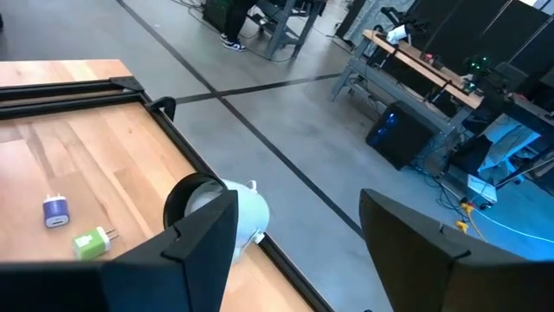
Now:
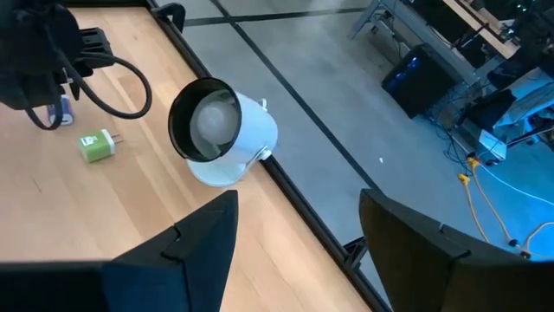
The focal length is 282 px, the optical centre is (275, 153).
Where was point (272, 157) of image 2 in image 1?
[267, 237]
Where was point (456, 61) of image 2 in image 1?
[430, 114]
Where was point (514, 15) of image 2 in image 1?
[471, 71]
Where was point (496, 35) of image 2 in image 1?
[460, 90]
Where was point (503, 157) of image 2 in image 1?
[494, 199]
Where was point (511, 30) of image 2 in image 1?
[472, 84]
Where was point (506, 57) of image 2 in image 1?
[474, 107]
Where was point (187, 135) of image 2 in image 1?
hidden
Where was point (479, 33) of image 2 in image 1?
[444, 88]
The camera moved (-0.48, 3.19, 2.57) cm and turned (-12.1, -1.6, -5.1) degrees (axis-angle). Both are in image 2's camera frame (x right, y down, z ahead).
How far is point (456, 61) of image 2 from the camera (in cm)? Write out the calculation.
In image 1: (430, 114)
Lens distortion: small
Corrected for the turn = (430, 114) rotated by (12.1, 1.6, 5.1) degrees = (454, 65)
Shift in y = 65 − 61 = 4 px, too small to triangulate
Depth by eye ≈ 244.8 cm
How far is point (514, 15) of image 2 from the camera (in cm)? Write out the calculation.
In image 1: (471, 71)
Lens distortion: small
Corrected for the turn = (471, 71) rotated by (12.1, 1.6, 5.1) degrees = (510, 19)
Shift in x = 510 − 514 = -4 px, too small to triangulate
Depth by eye ≈ 241.2 cm
